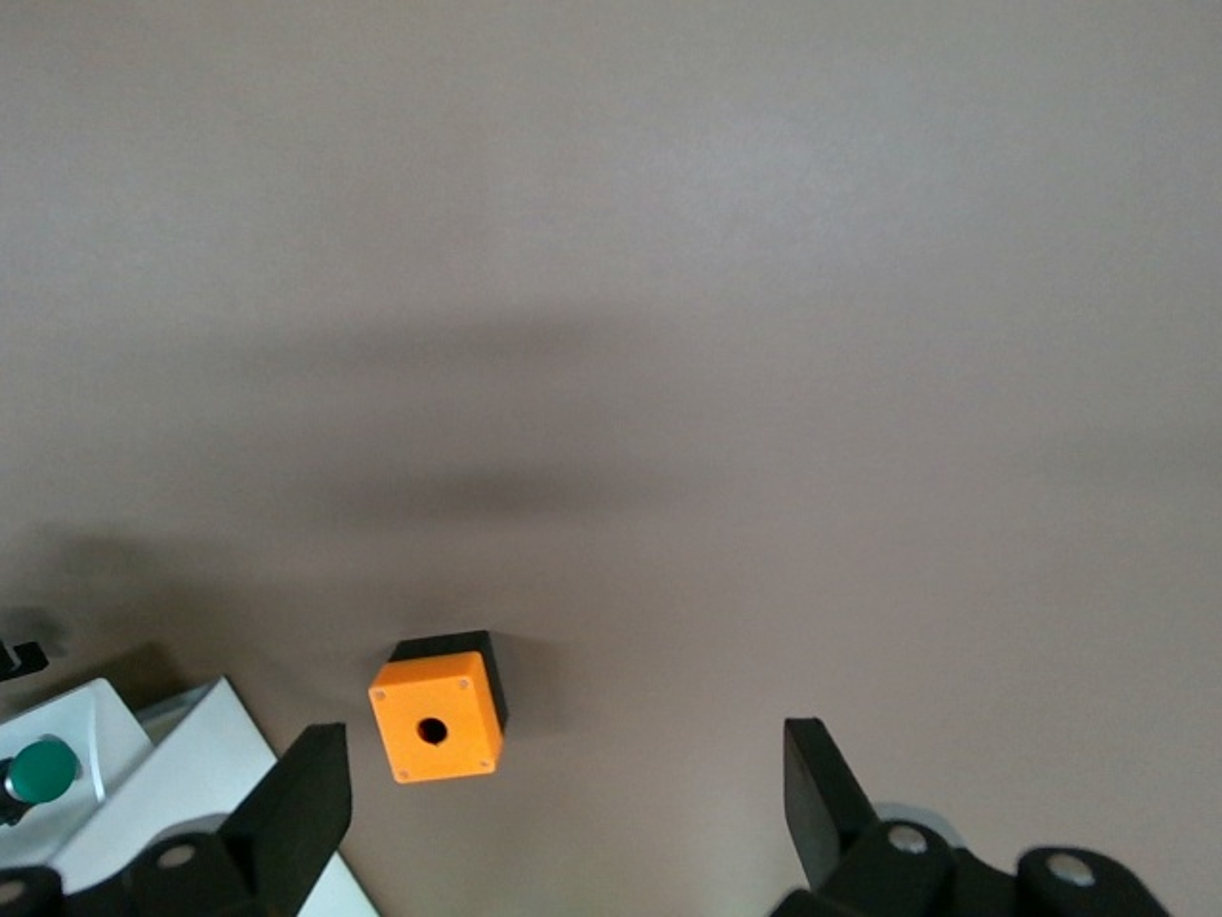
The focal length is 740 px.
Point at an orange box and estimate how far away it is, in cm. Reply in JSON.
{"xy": [440, 702], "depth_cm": 49.7}
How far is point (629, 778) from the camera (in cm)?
58.4
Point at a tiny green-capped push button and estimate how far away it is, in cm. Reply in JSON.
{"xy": [44, 768], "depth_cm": 43.5}
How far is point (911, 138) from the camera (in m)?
0.443
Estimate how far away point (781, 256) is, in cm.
46.6
